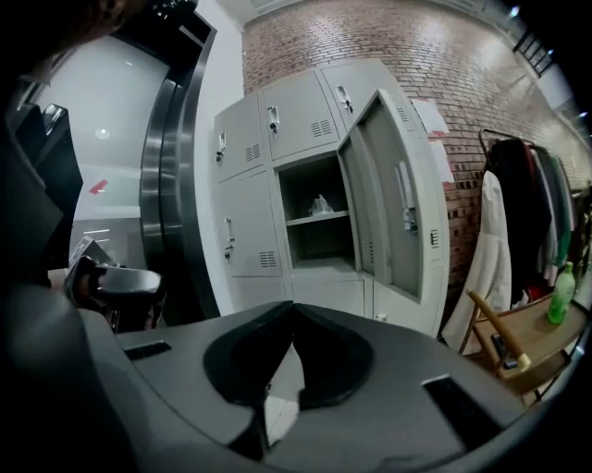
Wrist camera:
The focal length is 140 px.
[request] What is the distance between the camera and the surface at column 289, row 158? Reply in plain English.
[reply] Maybe 485 mm.
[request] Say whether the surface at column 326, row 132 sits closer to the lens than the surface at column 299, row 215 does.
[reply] Yep
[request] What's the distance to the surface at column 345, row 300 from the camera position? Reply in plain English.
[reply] I'd say 465 mm.
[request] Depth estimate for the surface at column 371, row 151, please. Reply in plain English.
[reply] I'd estimate 281 mm.
